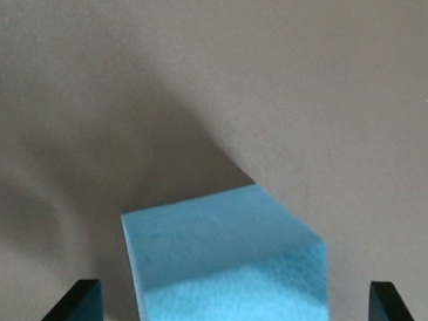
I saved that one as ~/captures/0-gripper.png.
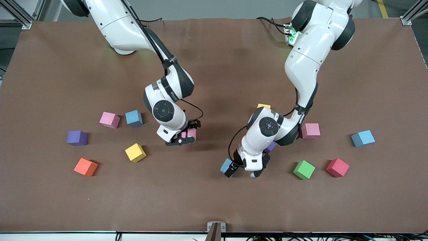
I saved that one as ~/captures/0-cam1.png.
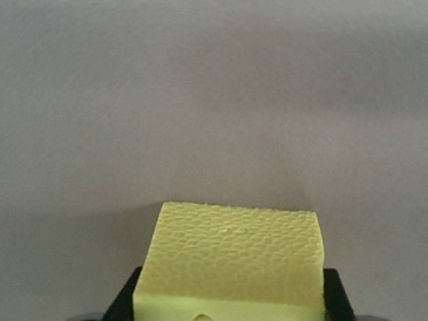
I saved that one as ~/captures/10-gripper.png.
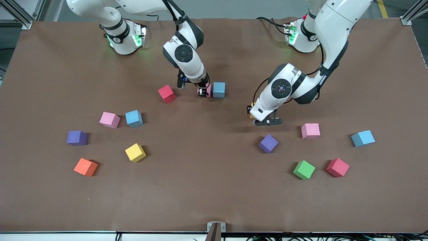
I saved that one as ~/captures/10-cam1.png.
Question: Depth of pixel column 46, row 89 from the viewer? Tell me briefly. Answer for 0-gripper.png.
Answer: Estimated at 16.6cm.

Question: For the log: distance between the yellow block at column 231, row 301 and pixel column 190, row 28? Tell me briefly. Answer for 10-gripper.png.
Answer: About 9.2cm apart.

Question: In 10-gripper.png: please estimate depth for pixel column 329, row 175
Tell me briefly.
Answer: Around 17.6cm.

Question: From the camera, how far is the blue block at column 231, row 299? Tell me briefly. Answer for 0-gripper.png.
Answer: The depth is 13.7cm.

